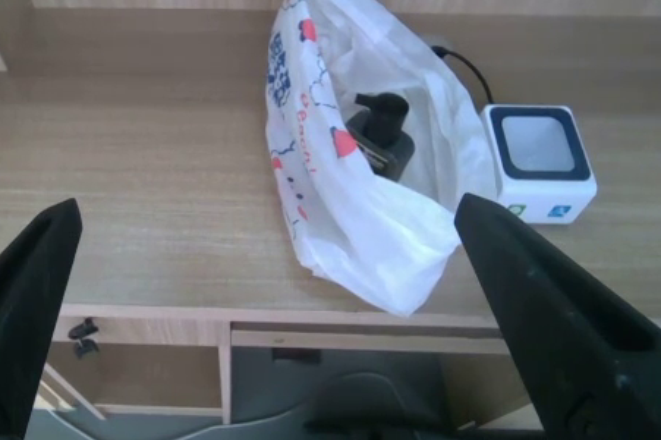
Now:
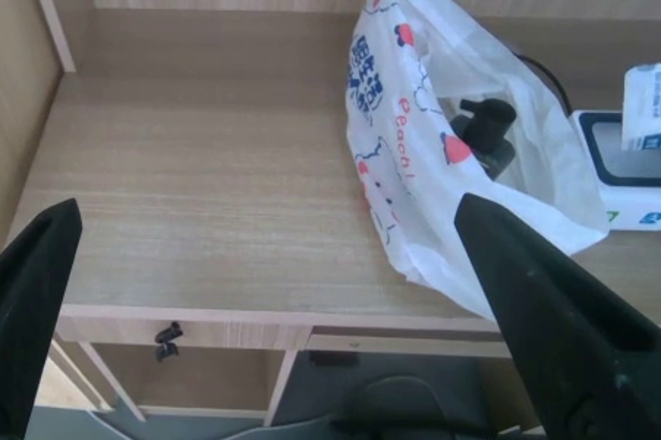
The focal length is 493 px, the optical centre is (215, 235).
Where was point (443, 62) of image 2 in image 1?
[367, 58]
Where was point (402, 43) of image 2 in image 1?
[303, 38]
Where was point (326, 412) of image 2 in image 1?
[286, 409]
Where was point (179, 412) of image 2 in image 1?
[137, 411]
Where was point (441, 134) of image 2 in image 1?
[332, 128]
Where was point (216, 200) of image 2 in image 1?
[133, 196]
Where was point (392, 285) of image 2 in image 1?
[299, 280]
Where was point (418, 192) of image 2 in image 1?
[319, 187]
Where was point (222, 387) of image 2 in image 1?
[179, 385]
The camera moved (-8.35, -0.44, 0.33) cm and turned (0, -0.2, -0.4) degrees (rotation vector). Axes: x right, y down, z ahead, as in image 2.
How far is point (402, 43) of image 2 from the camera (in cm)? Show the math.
Same point in image 1: (303, 38)
Lens distortion: small
With the camera's turn undone = (303, 38) rotated by (0, 0.2, 0.4) degrees = (306, 39)
Shift in x = 306 - 402 = -96 px
Pixels from centre = 306 - 215 = 91 px
Depth = (focal length · move right - pixels from centre · move ahead) / shift = (493 · (-8.35) - 91 · 0.33) / (-96) = (-4116.55 - 30.03) / (-96) = -4146.58 / (-96) = 43.2 cm
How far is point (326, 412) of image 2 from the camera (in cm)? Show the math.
Same point in image 1: (286, 409)
Lens distortion: small
With the camera's turn undone = (286, 409) rotated by (0, 0.2, 0.4) degrees = (287, 410)
Shift in x = 287 - 326 = -39 px
Pixels from centre = 287 - 215 = 72 px
Depth = (focal length · move right - pixels from centre · move ahead) / shift = (493 · (-8.35) - 72 · 0.33) / (-39) = (-4116.55 - 23.76) / (-39) = -4140.31 / (-39) = 106.2 cm
